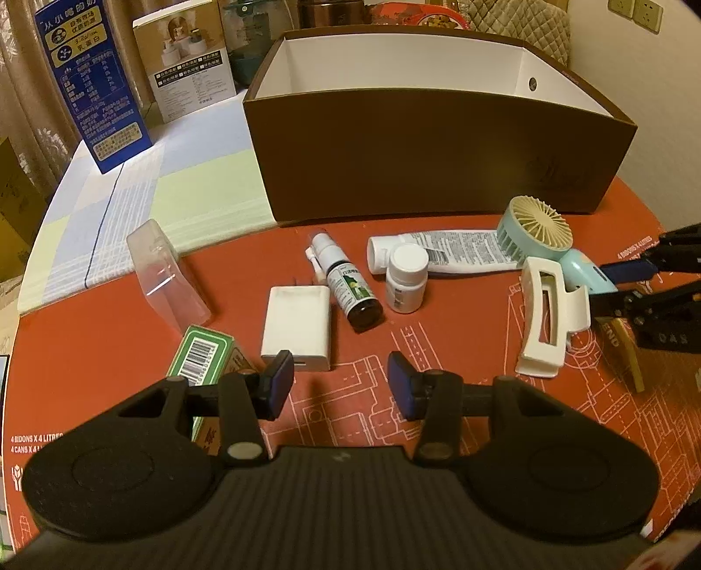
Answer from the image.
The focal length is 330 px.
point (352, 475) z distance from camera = 5.3 cm
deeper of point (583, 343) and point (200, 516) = Point (583, 343)
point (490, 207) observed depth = 27.3 cm
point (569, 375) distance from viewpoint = 18.5 cm
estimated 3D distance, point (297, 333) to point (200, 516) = 15.6 cm
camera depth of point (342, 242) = 27.0 cm
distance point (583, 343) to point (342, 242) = 21.6 cm
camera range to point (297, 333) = 19.5 cm
